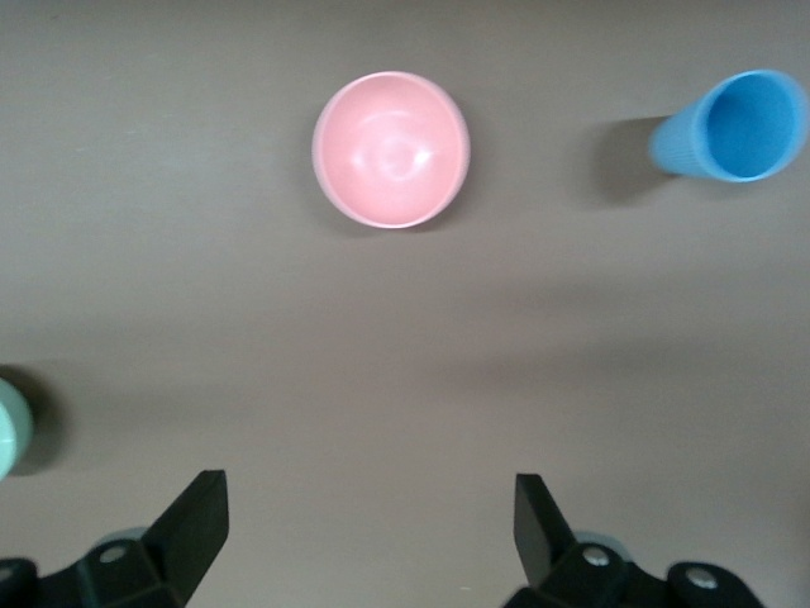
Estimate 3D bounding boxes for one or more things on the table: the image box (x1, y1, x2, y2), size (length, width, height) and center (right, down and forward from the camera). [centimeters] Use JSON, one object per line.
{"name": "pink bowl", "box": [313, 72, 470, 228], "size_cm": [13.8, 13.4, 4.8], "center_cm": [-1.2, -14.3, 46.9]}

